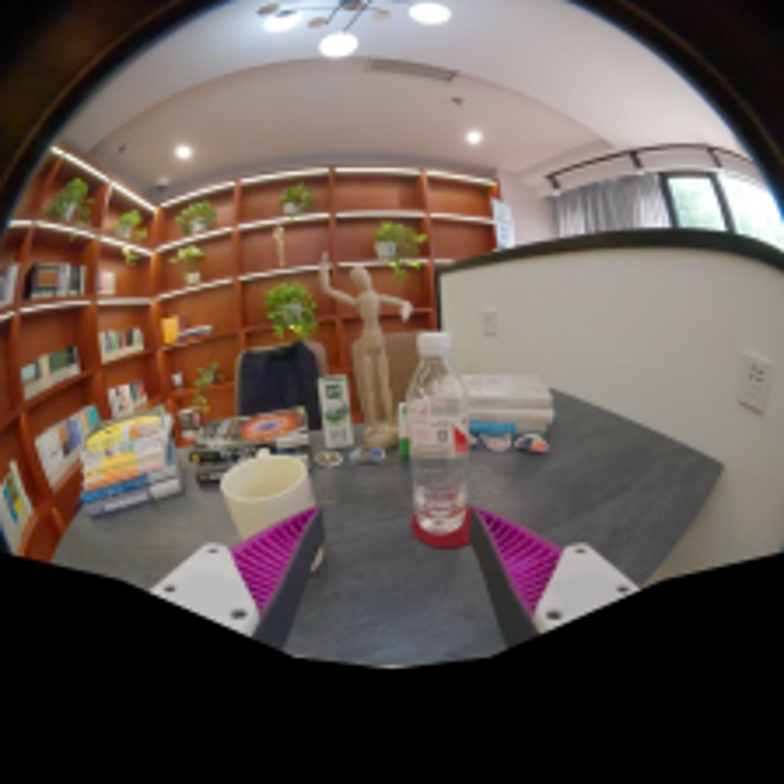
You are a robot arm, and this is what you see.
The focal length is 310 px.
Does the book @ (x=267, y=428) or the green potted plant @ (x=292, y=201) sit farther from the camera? The green potted plant
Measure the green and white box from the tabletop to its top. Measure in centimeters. 13.3cm
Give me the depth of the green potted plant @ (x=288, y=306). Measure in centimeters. 213.4cm
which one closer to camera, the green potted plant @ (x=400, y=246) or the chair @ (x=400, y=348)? The chair
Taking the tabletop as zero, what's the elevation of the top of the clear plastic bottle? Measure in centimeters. 21.6cm
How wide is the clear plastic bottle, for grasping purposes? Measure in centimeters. 5.5cm
